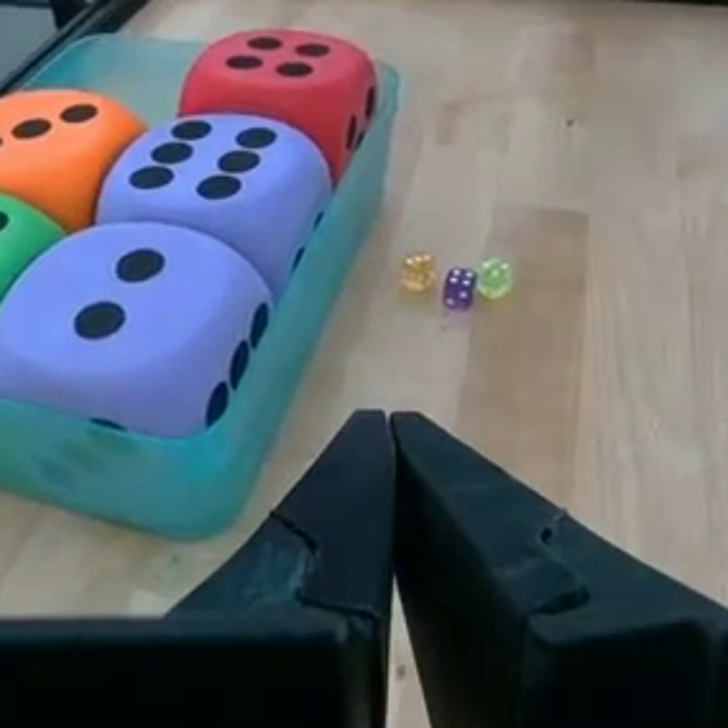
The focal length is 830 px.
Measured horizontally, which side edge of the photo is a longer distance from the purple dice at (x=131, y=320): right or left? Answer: Right
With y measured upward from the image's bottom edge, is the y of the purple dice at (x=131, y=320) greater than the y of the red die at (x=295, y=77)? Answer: No
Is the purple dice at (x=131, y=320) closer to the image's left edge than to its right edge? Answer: Yes
